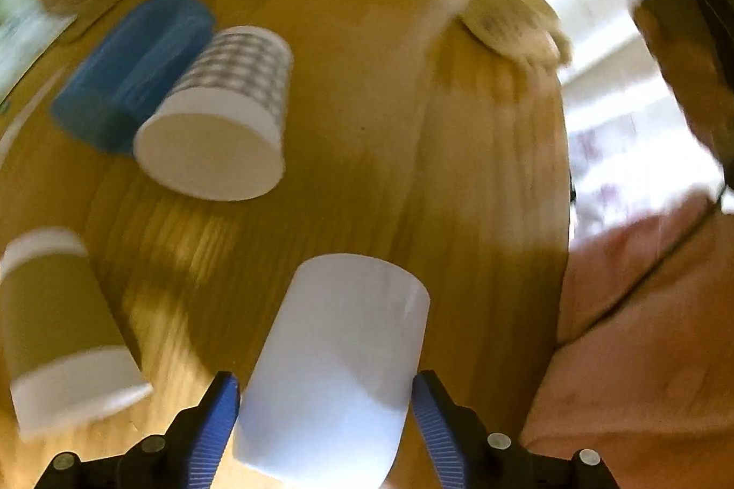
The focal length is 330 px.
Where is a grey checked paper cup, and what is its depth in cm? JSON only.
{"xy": [220, 121], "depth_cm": 11.9}
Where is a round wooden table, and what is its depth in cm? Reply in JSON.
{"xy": [376, 110], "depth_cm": 20.3}
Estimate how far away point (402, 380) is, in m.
0.114
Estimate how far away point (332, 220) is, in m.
0.187
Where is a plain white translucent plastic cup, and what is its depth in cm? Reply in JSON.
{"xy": [336, 368], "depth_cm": 10.9}
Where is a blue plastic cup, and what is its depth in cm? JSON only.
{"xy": [129, 72], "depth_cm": 11.2}
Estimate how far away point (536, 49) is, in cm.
22.3
